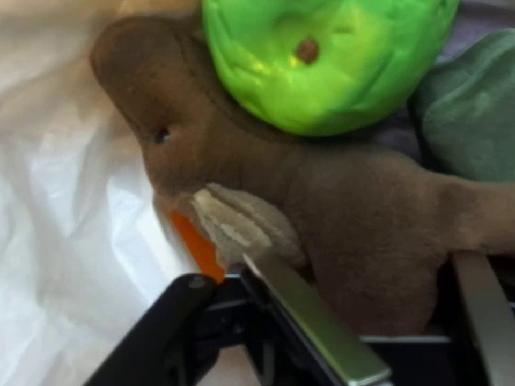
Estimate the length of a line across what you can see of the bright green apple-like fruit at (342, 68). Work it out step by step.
True span ≈ 6.4 cm
Edges: (215, 68), (428, 68)
Span in pixels = 428 - 215 = 213 px
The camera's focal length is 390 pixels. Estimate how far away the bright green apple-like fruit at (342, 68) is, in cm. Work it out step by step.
Depth = focal length · true span / span in pixels = 390 · 6.4 / 213 = 11.7 cm
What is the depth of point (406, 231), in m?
0.111
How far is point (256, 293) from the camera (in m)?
0.108
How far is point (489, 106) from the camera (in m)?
0.123
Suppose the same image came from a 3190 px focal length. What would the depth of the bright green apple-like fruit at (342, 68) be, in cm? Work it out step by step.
Depth = focal length · true span / span in pixels = 3190 · 6.4 / 213 = 95.8 cm
